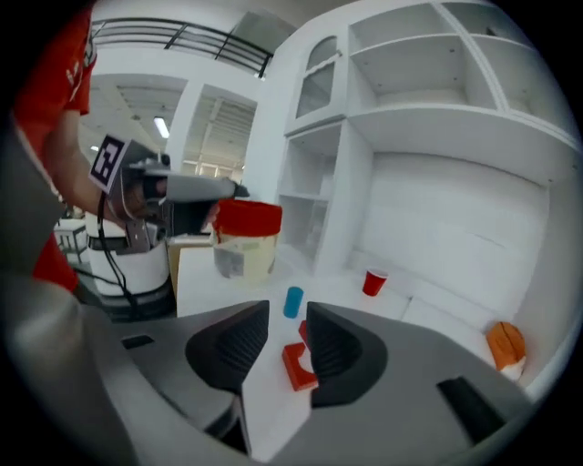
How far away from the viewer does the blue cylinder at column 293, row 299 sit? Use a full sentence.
The distance from the camera to the blue cylinder at column 293, row 299 is 9.4 inches.
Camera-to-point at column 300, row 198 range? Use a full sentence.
The distance from the camera to the point at column 300, row 198 comes out to 24.2 inches.
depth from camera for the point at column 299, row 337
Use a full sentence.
The range from the camera to the point at column 299, row 337 is 8.2 inches.
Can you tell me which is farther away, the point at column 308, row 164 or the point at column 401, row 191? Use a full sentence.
For the point at column 308, row 164 versus the point at column 401, row 191, the deeper object is the point at column 308, row 164.
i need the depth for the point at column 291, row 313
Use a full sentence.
The depth of the point at column 291, row 313 is 9.6 inches.
